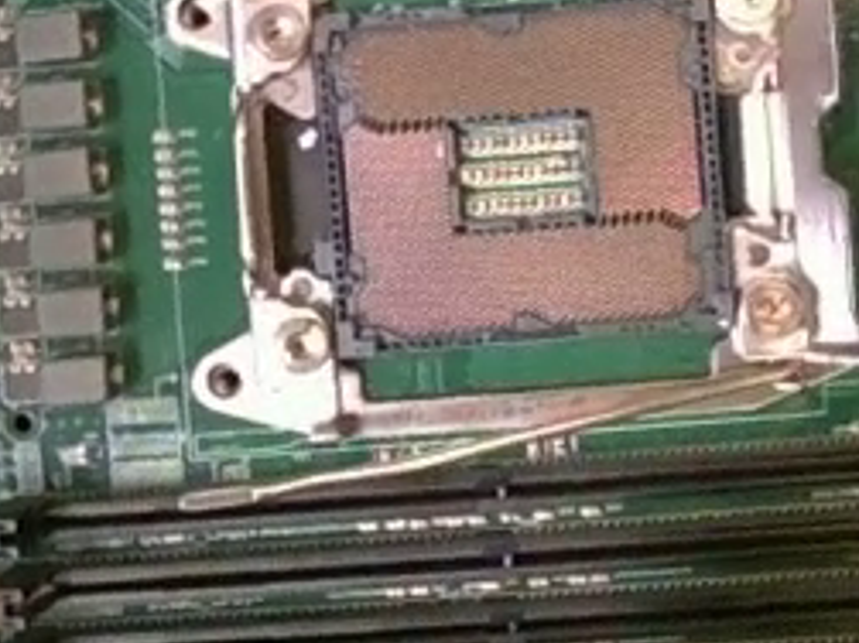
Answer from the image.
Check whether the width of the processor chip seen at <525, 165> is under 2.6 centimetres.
No.
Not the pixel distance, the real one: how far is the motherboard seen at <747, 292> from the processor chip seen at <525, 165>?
About 3.8 centimetres.
